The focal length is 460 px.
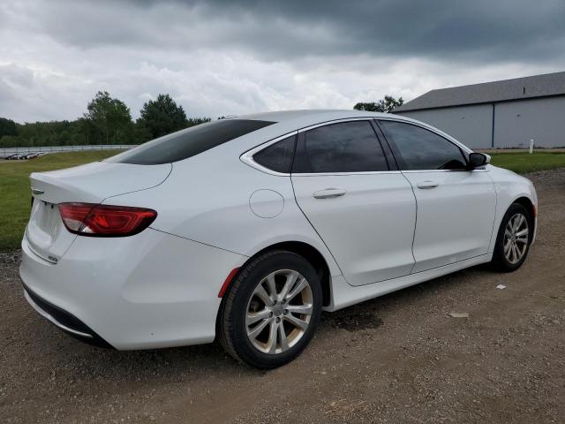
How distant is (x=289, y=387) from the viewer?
273 cm

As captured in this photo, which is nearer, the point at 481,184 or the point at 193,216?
the point at 193,216

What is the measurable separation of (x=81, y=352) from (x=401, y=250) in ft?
7.91

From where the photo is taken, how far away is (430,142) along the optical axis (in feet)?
13.2

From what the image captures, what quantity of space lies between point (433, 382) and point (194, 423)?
1398mm

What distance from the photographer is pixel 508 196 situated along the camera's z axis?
14.9ft

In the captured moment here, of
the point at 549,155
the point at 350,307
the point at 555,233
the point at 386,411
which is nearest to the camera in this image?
the point at 386,411

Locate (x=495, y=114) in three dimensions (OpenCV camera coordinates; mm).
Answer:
(22538, -10313, 49000)

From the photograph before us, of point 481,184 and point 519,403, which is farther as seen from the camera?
point 481,184

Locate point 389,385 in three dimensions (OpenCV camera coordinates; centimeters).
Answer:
(63, 102, 272)

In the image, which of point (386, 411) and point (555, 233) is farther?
point (555, 233)

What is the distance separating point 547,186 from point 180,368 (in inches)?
442

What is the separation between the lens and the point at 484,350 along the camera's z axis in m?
3.12

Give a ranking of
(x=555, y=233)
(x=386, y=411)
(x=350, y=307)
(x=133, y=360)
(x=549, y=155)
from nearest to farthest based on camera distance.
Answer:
(x=386, y=411) → (x=133, y=360) → (x=350, y=307) → (x=555, y=233) → (x=549, y=155)

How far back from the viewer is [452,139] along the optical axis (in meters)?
4.23

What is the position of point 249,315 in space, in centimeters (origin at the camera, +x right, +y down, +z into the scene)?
(-20, 62, 276)

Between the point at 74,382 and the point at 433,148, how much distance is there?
3.27m

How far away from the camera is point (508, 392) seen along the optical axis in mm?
2629

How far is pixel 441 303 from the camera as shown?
3.99m

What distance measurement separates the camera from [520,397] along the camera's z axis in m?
2.58

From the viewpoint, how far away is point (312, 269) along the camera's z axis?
3010mm

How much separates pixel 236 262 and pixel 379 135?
1.69 meters

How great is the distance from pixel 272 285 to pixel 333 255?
516 millimetres
